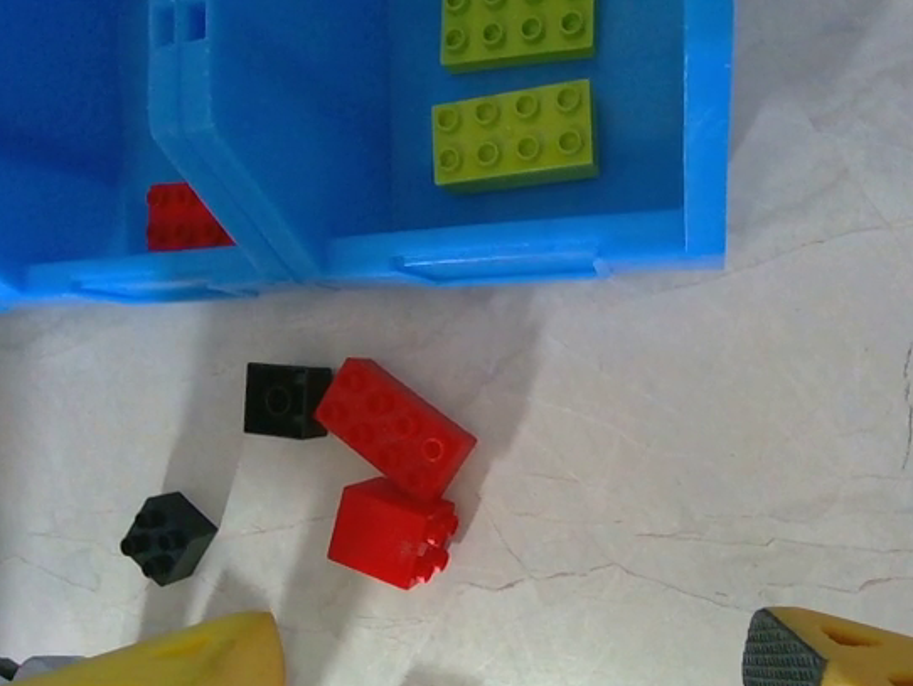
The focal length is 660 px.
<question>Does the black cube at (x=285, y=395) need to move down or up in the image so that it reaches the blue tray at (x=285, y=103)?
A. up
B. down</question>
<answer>A</answer>
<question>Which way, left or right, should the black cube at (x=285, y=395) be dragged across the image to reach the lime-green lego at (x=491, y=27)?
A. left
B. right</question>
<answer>B</answer>
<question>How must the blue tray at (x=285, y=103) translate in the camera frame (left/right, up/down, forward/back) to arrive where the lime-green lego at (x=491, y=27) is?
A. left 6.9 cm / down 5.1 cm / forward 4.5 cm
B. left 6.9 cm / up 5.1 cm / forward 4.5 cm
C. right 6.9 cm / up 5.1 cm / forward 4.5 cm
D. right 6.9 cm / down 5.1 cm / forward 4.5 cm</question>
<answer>C</answer>
